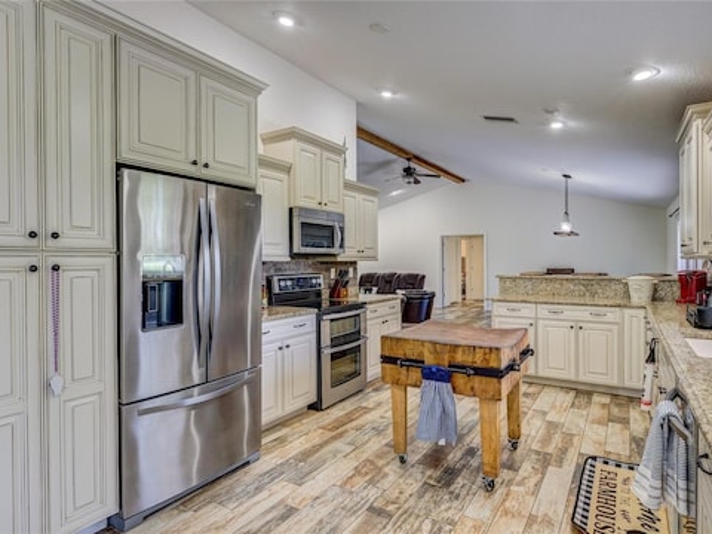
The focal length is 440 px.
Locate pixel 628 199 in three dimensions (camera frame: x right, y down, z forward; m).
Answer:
(5.95, -1.47, 9.55)

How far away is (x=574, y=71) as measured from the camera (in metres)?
2.98

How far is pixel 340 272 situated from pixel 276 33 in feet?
7.94

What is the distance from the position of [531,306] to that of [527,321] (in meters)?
0.16

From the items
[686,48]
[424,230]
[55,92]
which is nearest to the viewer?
[55,92]

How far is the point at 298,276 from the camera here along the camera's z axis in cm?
429

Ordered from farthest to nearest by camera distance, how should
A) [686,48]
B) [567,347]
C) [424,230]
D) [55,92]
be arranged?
[424,230] > [567,347] > [686,48] > [55,92]

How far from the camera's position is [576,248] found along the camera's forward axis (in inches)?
419

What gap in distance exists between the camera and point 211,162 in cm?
269

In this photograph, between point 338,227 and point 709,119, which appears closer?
point 709,119

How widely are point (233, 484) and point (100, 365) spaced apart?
1.09 meters

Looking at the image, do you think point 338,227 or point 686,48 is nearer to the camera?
point 686,48

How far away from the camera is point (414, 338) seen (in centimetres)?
269

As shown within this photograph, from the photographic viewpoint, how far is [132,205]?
7.33 feet

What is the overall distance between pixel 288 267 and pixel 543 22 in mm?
2871

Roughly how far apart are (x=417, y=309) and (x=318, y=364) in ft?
16.4

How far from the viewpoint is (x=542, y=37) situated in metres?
2.60

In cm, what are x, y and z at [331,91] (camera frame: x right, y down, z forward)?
(-27, -193, 490)

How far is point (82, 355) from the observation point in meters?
2.08

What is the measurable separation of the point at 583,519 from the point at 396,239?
10.7 metres

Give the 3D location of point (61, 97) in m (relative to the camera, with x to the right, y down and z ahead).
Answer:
(-1.31, -0.75, 2.01)

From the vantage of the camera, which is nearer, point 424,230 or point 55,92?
point 55,92

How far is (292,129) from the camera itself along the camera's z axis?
3.92m
